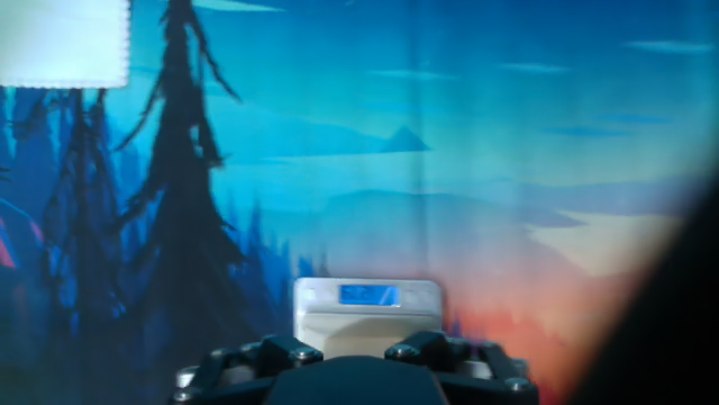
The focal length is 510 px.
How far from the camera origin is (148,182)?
1.268 ft

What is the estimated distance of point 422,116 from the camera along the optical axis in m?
0.379

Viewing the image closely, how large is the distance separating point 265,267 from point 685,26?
35.7 centimetres

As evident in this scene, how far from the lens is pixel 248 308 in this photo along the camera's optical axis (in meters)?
0.386

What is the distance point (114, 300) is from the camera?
0.389 meters

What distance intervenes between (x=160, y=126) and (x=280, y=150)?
0.305 feet

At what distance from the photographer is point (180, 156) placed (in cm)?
38.5

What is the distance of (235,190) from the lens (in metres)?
0.385

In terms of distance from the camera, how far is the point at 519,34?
1.232 feet

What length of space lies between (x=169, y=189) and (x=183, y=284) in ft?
0.238

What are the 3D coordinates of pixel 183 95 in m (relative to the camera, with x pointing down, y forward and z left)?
(-0.078, 0.385, 0.135)

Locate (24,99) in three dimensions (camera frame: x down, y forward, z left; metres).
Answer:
(-0.075, 0.388, 0.258)

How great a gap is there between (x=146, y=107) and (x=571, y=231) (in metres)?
0.331

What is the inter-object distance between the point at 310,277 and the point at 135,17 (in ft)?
0.775

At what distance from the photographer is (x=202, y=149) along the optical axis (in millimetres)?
385

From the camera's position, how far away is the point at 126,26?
0.385m

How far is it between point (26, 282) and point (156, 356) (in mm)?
115

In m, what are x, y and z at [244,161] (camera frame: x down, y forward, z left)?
(-0.028, 0.384, 0.090)
